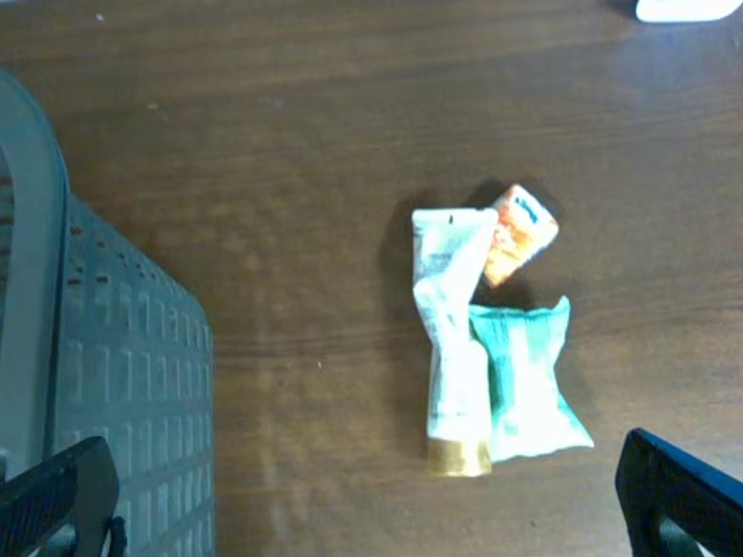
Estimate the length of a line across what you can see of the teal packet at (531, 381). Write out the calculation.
Actual size: about 10.7 cm
Opposite edges: (521, 310), (542, 453)
Size in the image = sqrt((542 - 521)^2 + (453 - 310)^2) = 145 px
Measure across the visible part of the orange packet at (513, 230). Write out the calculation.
Actual size: about 6.5 cm
Opposite edges: (487, 258), (540, 204)
Size in the image = sqrt((540 - 487)^2 + (258 - 204)^2) = 76 px
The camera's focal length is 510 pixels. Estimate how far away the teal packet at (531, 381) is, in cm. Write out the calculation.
Depth = focal length * actual size / size in the image = 510 * 10.7 / 145 = 37.6 cm
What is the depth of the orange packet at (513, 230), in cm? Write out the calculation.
Depth = focal length * actual size / size in the image = 510 * 6.5 / 76 = 43.6 cm
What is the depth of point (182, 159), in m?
0.490
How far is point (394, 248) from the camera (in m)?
0.453
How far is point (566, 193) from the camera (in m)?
0.451
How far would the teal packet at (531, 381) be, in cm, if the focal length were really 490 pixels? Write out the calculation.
Depth = focal length * actual size / size in the image = 490 * 10.7 / 145 = 36.2 cm
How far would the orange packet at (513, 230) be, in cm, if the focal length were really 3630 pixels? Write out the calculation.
Depth = focal length * actual size / size in the image = 3630 * 6.5 / 76 = 310.5 cm
